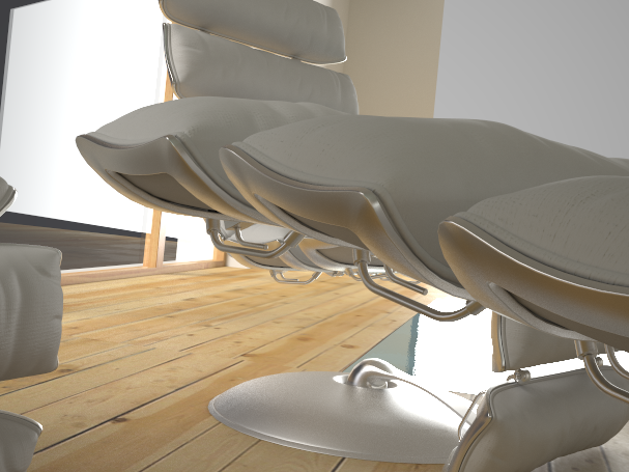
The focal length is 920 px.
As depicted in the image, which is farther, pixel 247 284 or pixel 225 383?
pixel 247 284

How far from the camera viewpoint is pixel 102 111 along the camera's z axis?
3563 millimetres

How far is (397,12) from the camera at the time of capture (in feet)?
23.3

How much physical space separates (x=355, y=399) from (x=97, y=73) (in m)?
2.34

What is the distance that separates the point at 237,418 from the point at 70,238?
6.87ft

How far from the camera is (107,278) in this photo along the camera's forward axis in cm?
372

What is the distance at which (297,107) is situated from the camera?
62 centimetres

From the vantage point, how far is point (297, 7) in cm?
188

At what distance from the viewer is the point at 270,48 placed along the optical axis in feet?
6.24

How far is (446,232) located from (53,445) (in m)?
1.05

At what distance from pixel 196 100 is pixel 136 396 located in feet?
3.81

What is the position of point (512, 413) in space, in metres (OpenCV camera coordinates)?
(0.26, 0.23, 1.24)

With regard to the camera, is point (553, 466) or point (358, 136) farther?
point (553, 466)

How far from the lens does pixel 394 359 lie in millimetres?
2384

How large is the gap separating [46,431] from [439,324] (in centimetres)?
213

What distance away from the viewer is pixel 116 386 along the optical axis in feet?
5.64

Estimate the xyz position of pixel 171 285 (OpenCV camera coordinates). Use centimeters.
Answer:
(-58, 20, 375)

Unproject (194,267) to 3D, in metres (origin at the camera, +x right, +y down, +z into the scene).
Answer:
(-0.62, 0.16, 4.71)

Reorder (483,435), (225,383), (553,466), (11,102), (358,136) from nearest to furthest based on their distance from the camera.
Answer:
1. (358,136)
2. (483,435)
3. (553,466)
4. (225,383)
5. (11,102)

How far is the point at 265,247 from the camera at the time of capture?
665mm

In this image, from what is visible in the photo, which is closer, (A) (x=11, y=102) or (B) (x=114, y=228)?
(A) (x=11, y=102)

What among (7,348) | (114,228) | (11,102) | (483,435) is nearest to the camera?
(7,348)

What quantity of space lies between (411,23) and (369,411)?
5.94m
